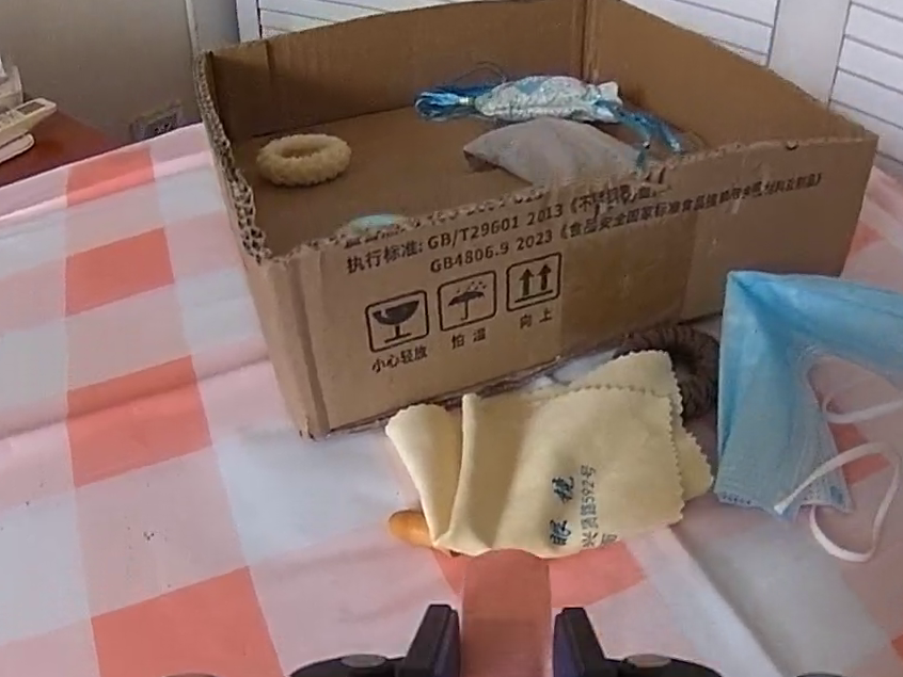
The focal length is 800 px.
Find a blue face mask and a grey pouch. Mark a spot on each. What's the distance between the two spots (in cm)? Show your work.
Blue face mask: at (806, 383), depth ~ 26.7 cm
Grey pouch: at (543, 155), depth ~ 35.7 cm
Offset across the image ~ 14.4 cm
Depth offset = 35.7 - 26.7 = 9.0 cm
Distance = sqrt(offset across the image**2 + depth offset**2) = sqrt(14.4**2 + 9.0**2) = 17.0 cm
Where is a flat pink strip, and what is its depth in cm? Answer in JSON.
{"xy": [506, 669], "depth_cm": 12.0}
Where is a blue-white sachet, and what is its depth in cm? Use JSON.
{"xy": [535, 97], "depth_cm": 41.1}
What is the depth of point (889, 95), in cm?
46.4
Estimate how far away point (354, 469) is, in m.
0.269
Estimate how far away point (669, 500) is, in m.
0.247
